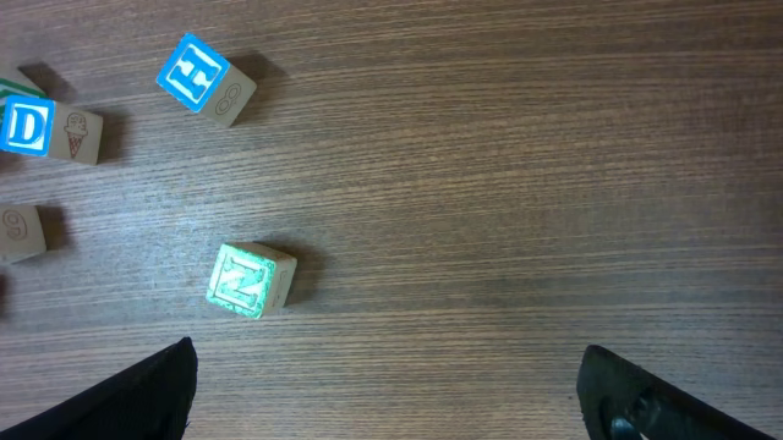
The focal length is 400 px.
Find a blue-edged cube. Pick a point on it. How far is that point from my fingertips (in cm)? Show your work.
Where the fingertips would meet: pixel (387, 364), depth: about 9.5 cm
Blue-edged cube: pixel (200, 77), depth: about 19.1 cm
Forward = object depth - fingertip depth = 19.1 - 9.5 = 9.6 cm
Right of the fingertips: about -9.1 cm
Down from the fingertips: about -10.3 cm
Total distance = sqrt(forward^2 + right^2 + down^2) = sqrt(9.6^2 + (-9.1)^2 + (-10.3)^2) = 16.8 cm
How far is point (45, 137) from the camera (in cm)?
20.3
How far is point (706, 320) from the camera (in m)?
0.19
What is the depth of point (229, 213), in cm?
22.1
